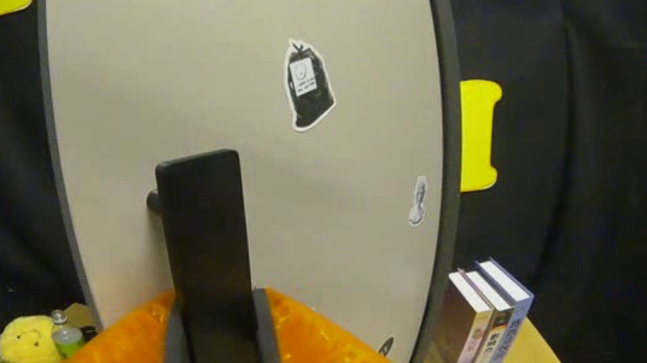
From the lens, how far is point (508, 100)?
907mm

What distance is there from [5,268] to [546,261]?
1552 millimetres

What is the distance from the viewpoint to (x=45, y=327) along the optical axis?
583 millimetres

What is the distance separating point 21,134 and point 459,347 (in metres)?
1.055

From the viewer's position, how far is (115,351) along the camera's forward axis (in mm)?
90

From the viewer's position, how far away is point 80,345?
0.542 metres

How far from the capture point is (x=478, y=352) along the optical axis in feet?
1.854

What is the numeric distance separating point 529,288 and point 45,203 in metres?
1.399

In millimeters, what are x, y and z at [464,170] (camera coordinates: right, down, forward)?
(355, -20, 952)

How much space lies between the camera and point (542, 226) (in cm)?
103.2

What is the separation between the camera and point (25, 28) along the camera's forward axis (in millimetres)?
665

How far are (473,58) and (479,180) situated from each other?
0.341 metres

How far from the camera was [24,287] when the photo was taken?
836mm

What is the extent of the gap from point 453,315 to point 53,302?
3.234ft

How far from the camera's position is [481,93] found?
2.936ft

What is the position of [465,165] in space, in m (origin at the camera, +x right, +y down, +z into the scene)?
(0.357, -0.033, 0.949)

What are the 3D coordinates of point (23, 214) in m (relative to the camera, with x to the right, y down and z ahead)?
(-0.732, 0.125, 0.783)

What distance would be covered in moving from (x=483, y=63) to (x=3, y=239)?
134.3 cm
